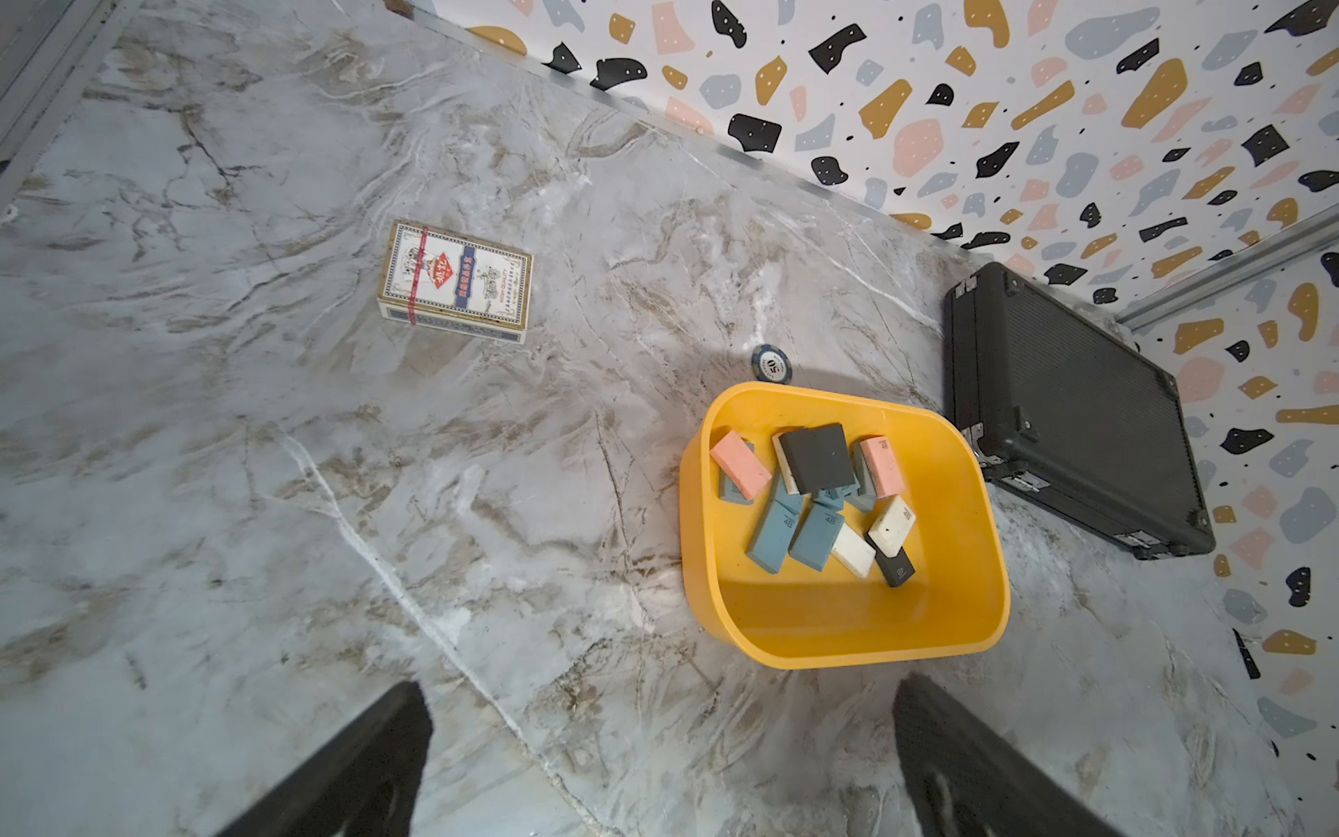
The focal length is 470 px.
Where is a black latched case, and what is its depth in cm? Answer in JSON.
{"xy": [1072, 413], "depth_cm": 44.8}
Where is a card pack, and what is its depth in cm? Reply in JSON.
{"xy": [457, 282], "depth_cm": 30.5}
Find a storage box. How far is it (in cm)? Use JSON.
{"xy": [833, 616], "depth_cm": 35.0}
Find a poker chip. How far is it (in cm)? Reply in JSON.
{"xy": [771, 363], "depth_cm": 40.5}
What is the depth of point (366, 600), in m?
0.25
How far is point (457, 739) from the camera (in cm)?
24.8
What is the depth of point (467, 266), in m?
0.31
